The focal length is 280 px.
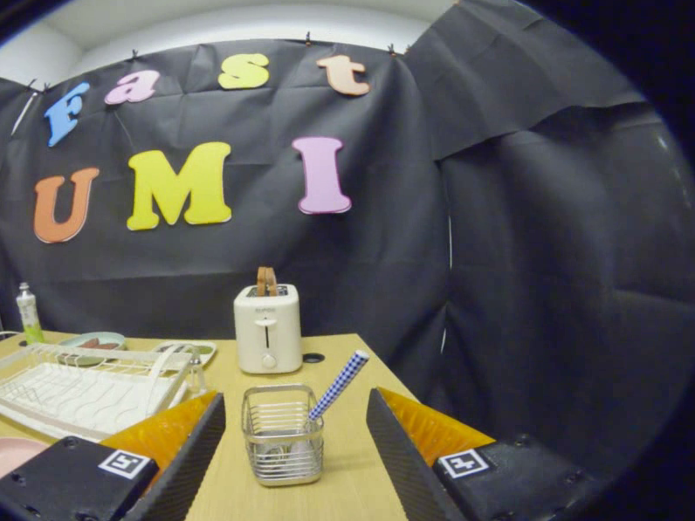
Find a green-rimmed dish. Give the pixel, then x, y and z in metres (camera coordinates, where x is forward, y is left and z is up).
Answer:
(93, 342), at (0.473, 0.648, -0.232)

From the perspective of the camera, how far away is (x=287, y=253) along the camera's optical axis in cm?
83.3

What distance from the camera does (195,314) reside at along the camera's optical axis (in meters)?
0.739

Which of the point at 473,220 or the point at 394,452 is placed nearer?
the point at 394,452

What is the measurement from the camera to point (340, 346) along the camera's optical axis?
64.5 centimetres

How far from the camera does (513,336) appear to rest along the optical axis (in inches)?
24.53

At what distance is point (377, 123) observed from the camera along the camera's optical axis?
0.907 meters

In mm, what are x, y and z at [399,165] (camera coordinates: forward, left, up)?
(926, -192, 382)

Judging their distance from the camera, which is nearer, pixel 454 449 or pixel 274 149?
pixel 454 449

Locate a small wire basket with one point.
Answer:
(282, 435)

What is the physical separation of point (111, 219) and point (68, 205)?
0.221 m

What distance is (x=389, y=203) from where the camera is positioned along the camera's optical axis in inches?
36.36

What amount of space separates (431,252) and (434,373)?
51.9 centimetres

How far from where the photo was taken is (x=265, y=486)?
17.4cm

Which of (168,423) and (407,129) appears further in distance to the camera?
(407,129)

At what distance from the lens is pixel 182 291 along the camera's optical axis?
0.730 m

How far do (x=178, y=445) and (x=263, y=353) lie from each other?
41.9 cm

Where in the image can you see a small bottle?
[30, 314]

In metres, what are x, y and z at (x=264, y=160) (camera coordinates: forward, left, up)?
(0.820, 0.248, 0.374)

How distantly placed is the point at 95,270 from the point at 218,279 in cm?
44.2

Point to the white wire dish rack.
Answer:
(81, 387)

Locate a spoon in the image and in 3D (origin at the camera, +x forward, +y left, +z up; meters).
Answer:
(338, 385), at (0.212, 0.004, -0.118)

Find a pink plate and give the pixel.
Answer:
[6, 455]
